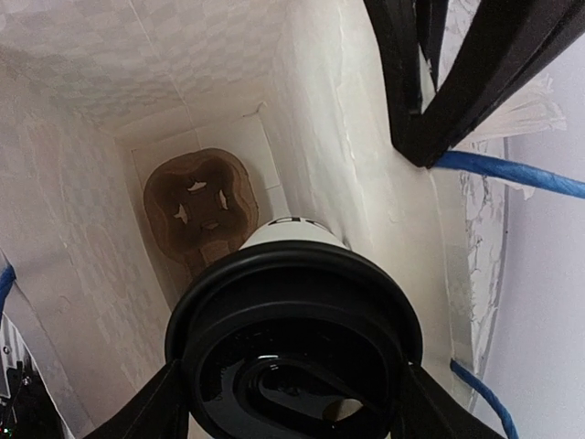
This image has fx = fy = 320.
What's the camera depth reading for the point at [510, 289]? Depth: 19.6 in.
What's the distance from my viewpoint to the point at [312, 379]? It's roughly 3.3 in from the lens.
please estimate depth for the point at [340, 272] 3.5 in, roughly.
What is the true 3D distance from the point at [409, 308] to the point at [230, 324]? Around 2.1 in.
